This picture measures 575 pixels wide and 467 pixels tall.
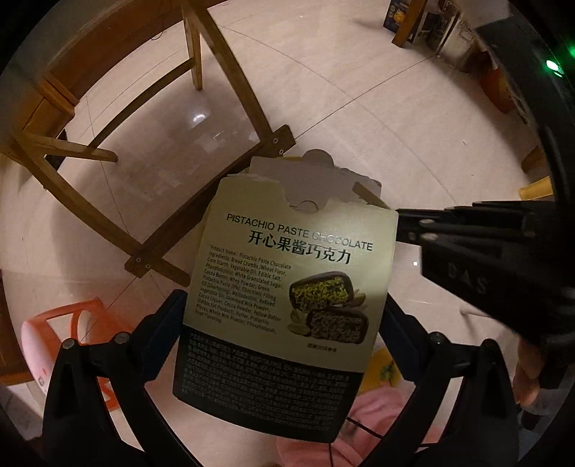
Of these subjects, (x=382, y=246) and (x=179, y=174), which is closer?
(x=382, y=246)

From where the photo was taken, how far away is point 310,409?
3.21 inches

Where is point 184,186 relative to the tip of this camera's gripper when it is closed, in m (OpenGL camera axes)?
(-0.266, 0.145, -0.427)

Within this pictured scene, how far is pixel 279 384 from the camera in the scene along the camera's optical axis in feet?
0.284

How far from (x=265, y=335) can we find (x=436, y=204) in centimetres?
61.5

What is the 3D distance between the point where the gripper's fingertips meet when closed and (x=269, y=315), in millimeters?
37

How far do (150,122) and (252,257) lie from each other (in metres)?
0.799

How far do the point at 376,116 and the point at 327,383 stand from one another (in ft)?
2.328

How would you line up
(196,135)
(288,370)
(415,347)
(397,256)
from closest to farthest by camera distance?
(415,347) → (288,370) → (397,256) → (196,135)

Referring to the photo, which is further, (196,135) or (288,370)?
(196,135)

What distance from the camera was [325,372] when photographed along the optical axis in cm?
8.6

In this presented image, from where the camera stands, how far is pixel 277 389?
0.283 feet

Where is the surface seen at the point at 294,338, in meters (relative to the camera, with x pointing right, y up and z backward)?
(0.005, -0.050, -0.091)

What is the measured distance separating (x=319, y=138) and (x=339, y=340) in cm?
59.0

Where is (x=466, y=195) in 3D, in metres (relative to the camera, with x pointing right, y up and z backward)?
(0.565, 0.095, -0.507)

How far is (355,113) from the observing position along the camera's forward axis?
600 millimetres

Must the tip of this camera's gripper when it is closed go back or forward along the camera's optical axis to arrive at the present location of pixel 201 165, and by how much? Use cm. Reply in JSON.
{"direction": "forward", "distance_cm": 43.7}

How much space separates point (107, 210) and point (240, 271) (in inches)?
29.64

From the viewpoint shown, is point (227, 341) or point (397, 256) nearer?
point (227, 341)

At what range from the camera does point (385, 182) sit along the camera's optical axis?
538 millimetres

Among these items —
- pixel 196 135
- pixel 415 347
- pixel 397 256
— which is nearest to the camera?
pixel 415 347

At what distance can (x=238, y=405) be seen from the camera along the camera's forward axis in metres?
0.086

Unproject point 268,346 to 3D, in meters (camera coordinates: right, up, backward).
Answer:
(-0.006, -0.055, -0.091)

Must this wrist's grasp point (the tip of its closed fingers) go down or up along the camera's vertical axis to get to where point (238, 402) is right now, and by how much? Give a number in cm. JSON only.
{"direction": "down", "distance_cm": 5.6}

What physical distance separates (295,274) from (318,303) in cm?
1.7

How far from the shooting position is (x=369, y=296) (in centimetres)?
8.9

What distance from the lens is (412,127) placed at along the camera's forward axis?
57.2cm
